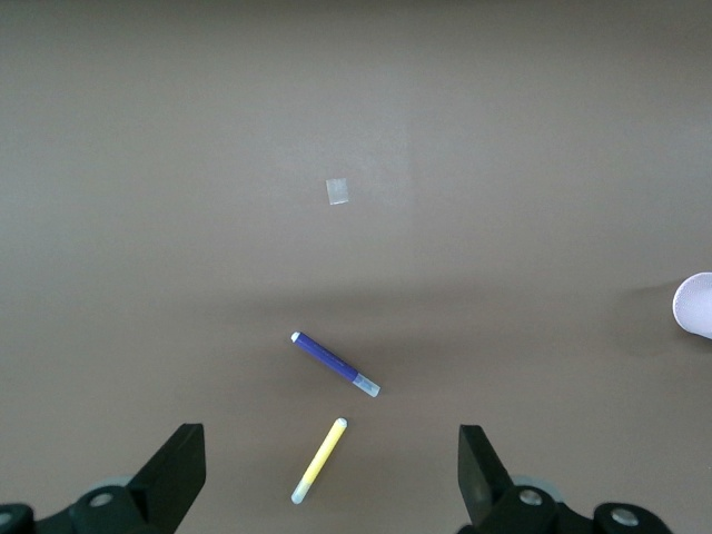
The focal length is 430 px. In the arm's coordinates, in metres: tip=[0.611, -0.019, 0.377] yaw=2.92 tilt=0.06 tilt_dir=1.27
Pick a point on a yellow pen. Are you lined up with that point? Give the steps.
Yellow pen: at (339, 425)
Where the gripper would land: (352, 276)
Error right in the image ≈ -0.022 m
Error up in the image ≈ -0.195 m
Image right, in the arm's axes = (cos(yaw), sin(yaw)) = (cos(2.92), sin(2.92)) = (-0.976, 0.220)
Image up, in the arm's axes = (-sin(yaw), cos(yaw)) = (-0.220, -0.976)
Move = error right × image right + error up × image up = -0.022 × (-0.976, 0.220) + (-0.195) × (-0.220, -0.976) = (0.064, 0.185) m
Goal = tip + move = (0.611, -0.019) + (0.064, 0.185) = (0.675, 0.166) m
Length of the move = √(0.064² + 0.185²) = 0.196 m
Lined up (within 0.02 m)? 0.196 ≥ 0.02, so no
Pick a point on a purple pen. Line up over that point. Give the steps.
Purple pen: at (300, 339)
Where the gripper would land: (352, 276)
Error right in the image ≈ -0.068 m
Error up in the image ≈ -0.078 m
Image right, in the arm's axes = (cos(yaw), sin(yaw)) = (cos(2.92), sin(2.92)) = (-0.976, 0.220)
Image up, in the arm's axes = (-sin(yaw), cos(yaw)) = (-0.220, -0.976)
Move = error right × image right + error up × image up = -0.068 × (-0.976, 0.220) + (-0.078) × (-0.220, -0.976) = (0.084, 0.061) m
Goal = tip + move = (0.611, -0.019) + (0.084, 0.061) = (0.695, 0.042) m
Length of the move = √(0.084² + 0.061²) = 0.104 m
Lined up already (within 0.02 m)? 0.104 ≥ 0.02, so no
